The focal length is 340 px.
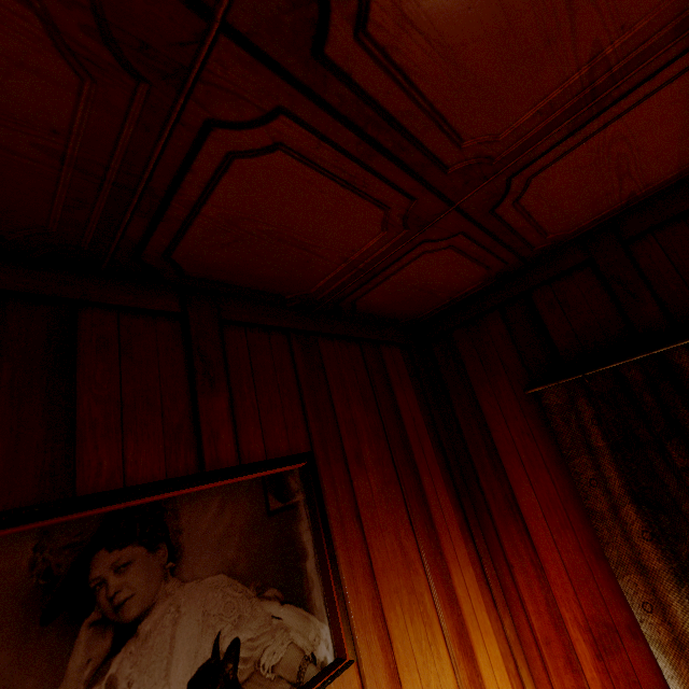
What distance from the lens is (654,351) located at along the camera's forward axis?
4.33ft

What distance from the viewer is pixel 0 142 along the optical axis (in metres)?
0.65

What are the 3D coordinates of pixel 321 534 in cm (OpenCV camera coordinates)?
(-8, 63, 114)

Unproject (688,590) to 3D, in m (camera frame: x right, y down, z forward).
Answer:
(1.25, 0.89, 1.25)

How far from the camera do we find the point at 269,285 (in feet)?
4.37

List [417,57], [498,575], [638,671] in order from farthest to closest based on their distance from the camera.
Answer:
[498,575]
[638,671]
[417,57]

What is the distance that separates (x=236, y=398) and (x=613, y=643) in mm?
1850

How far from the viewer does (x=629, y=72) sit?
0.85 meters

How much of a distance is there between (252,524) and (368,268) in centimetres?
99

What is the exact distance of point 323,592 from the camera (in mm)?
1085

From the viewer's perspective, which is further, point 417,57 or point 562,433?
point 562,433

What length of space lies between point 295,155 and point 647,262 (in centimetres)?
153

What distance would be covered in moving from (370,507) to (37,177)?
1416 millimetres

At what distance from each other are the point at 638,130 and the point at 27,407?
1.83 metres

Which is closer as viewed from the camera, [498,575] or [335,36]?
[335,36]

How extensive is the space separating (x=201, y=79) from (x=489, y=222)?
1053 millimetres

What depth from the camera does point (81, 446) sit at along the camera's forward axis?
0.83m

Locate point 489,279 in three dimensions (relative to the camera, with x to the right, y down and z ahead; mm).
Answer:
(755, -340, 1797)

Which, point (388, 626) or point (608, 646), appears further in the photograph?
point (608, 646)

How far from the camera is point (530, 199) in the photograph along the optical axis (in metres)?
1.24

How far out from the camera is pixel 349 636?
109cm

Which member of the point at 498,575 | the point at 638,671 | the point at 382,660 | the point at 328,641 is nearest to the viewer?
the point at 328,641

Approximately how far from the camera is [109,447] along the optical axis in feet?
2.85
